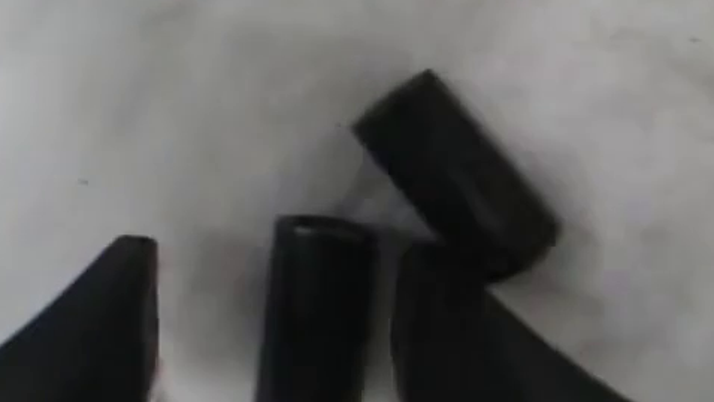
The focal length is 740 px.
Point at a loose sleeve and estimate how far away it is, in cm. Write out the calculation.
Pixel: (311, 344)
Edges: (263, 327), (368, 339)
Apparent span = √((368 - 263)² + (339 - 327)²) = 106 px
True span ≈ 1.7 cm
Distance from the camera = focal length · true span / apparent span = 740 · 1.7 / 106 = 11.9 cm
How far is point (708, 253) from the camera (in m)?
0.127
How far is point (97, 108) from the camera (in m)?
0.136
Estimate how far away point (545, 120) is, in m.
0.130
